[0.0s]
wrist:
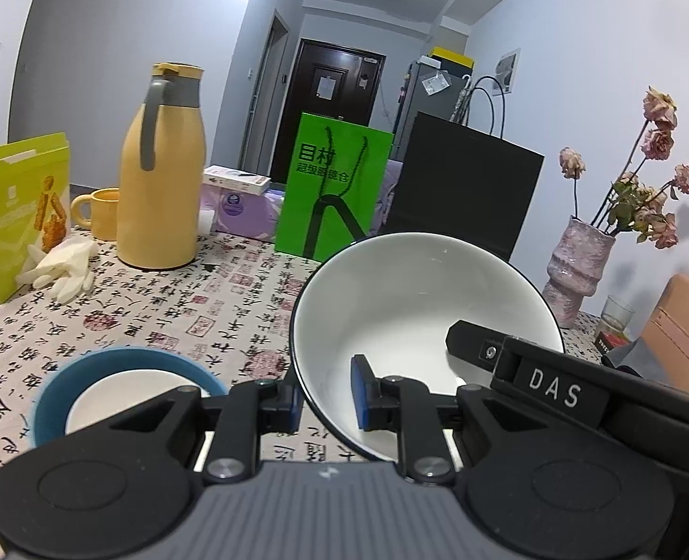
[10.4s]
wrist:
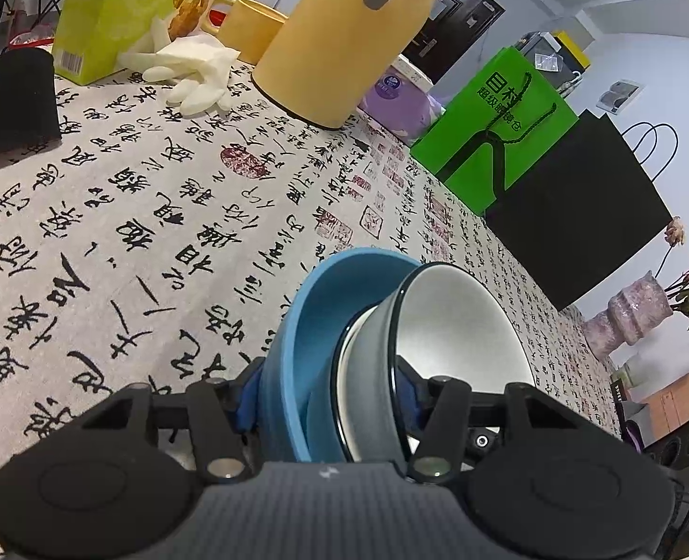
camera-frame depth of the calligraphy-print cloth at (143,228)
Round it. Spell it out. eighteen centimetres
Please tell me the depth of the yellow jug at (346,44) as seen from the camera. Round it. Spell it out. thirty-three centimetres
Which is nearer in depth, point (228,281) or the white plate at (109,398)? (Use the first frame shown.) the white plate at (109,398)
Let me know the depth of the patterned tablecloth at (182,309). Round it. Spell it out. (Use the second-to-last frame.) forty-four centimetres
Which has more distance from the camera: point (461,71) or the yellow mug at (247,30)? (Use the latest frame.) point (461,71)
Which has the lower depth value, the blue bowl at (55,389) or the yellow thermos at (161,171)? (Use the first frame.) the blue bowl
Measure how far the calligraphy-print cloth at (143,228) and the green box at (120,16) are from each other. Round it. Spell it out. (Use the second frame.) nineteen centimetres
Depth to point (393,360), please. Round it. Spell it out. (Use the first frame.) seventeen centimetres
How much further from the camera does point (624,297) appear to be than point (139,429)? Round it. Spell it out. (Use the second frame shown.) sixty centimetres
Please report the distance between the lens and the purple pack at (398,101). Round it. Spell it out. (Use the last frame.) fifty-six centimetres
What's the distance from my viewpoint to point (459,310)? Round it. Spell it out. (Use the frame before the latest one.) eighteen centimetres
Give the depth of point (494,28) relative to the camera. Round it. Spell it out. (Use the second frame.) three hundred fifty-three centimetres
